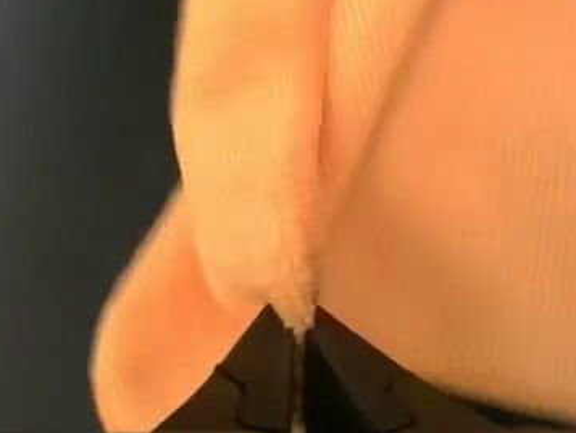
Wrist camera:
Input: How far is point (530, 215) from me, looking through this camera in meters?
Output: 0.120 m
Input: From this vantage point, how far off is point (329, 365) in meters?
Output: 0.077 m
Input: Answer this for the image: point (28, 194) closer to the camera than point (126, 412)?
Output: No
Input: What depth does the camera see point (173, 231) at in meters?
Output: 0.137 m
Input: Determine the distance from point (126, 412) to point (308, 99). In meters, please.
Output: 0.094 m
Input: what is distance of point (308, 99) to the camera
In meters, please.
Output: 0.123 m
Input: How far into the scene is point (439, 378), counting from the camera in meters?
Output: 0.124 m
